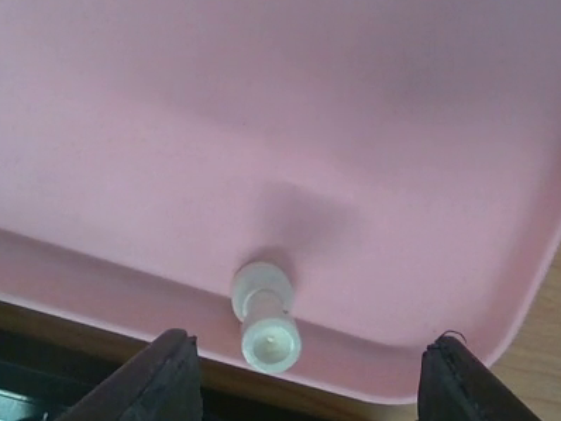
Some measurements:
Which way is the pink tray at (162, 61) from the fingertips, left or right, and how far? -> Relative to the jaws, the side-to-side position of the pink tray at (162, 61) is 3.8 centimeters to the left.
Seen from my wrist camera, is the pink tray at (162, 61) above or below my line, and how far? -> In the wrist view, the vertical jog that puts the tool tip in line with the pink tray at (162, 61) is 3.7 centimeters up.
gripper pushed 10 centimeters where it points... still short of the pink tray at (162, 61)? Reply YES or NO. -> NO
